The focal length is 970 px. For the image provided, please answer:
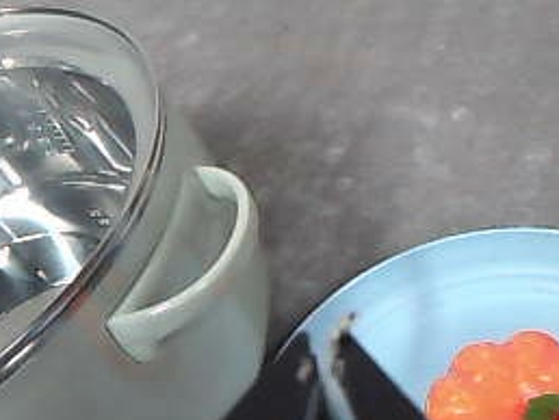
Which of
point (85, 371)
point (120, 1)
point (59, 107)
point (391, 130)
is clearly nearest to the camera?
point (85, 371)

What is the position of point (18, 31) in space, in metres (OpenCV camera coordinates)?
(-0.116, -0.080, 0.439)

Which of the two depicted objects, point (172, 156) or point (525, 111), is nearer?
point (172, 156)

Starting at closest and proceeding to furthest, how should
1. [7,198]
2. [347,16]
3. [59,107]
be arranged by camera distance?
[59,107], [7,198], [347,16]

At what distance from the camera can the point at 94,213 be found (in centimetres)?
47.1

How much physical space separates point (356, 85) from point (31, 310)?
21.5 centimetres

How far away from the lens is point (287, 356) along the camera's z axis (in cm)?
11.9

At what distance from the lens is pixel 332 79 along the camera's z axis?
22.31 inches

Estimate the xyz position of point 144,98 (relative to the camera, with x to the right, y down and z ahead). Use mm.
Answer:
(-52, -43, 376)

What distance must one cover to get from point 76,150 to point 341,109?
0.527 ft

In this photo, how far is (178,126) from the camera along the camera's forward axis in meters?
0.375

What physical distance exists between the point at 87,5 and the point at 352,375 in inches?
25.48

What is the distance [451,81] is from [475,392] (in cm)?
24.1

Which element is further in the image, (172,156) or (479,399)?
(172,156)

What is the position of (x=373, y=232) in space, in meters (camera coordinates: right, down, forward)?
(0.046, 0.011, 0.475)

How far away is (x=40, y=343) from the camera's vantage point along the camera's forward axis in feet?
1.019

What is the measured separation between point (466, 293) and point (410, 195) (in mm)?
77

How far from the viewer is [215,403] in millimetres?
377

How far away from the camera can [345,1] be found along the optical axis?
2.018 feet

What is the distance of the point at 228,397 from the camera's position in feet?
1.254

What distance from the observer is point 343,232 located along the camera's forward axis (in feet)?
1.582

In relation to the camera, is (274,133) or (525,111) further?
(274,133)

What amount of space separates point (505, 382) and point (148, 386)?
12.4 cm
